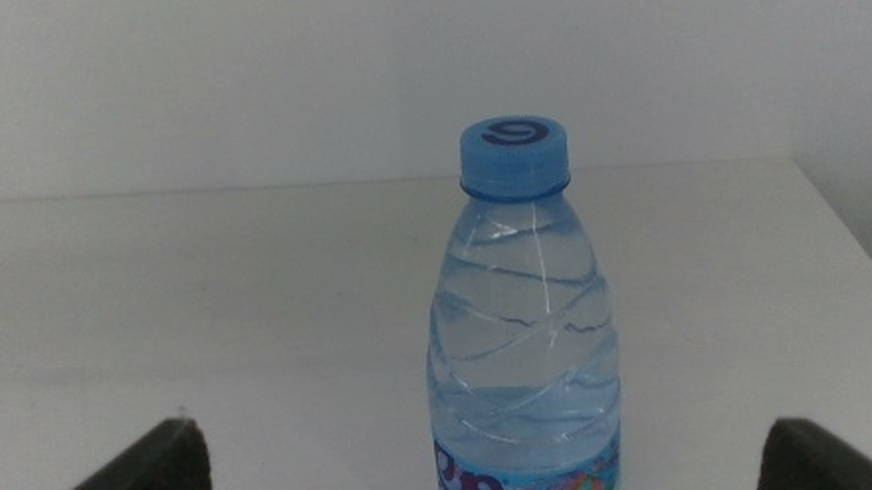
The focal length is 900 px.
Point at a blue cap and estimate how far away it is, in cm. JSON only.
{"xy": [512, 145], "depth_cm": 24.9}
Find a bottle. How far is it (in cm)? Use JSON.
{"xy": [522, 348], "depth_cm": 26.8}
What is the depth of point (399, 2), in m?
0.593
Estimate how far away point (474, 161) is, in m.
0.250
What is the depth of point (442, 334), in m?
0.278
